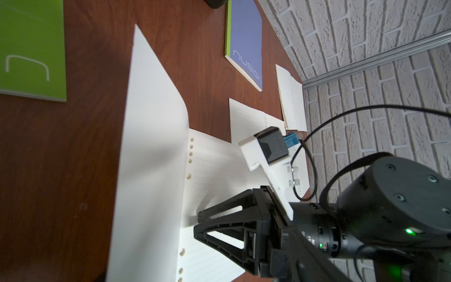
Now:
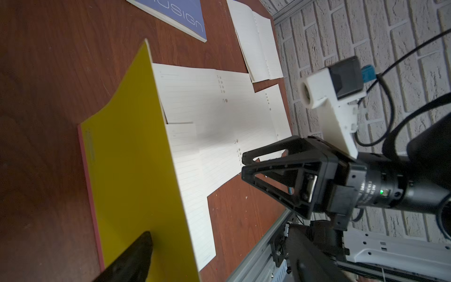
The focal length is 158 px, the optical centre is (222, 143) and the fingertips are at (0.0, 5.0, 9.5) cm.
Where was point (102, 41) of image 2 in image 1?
[209, 78]
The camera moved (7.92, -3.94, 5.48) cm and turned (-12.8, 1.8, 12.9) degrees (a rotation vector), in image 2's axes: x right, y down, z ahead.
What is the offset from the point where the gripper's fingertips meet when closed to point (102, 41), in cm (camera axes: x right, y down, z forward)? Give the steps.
Same point in image 1: (209, 78)
Lens distortion: small
Without the rotation = (209, 78) rotated by (12.8, -1.8, -12.9) degrees = (182, 38)
Shift in x = 182 - 102 = 80 px
Pixels from centre = 182 - 222 = -40 px
Depth = (focal length * move right - pixels from centre * move ahead) / shift = (158 * 7.92 - (-40) * 5.48) / 80 = (1251.36 - (-219.2)) / 80 = 1470.56 / 80 = 18.4 cm
Right of the camera ≈ -14.0 cm
Down from the camera ≈ -11.1 cm
From the fingertips = (right, down, depth) - fingertips = (-14.0, -11.1, 18.4) - (0.0, 5.0, 9.5) = (-14.0, -16.1, 8.9) cm
Between the fingers? no
